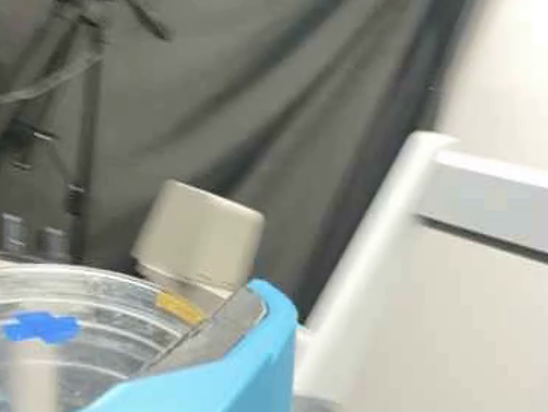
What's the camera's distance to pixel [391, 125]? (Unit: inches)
Around 50.5 inches
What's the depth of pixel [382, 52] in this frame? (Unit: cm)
Around 129.4 centimetres
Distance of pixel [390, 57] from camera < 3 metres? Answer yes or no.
Yes
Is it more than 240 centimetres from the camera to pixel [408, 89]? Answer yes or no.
No
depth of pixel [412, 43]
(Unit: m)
Around 1.305 metres
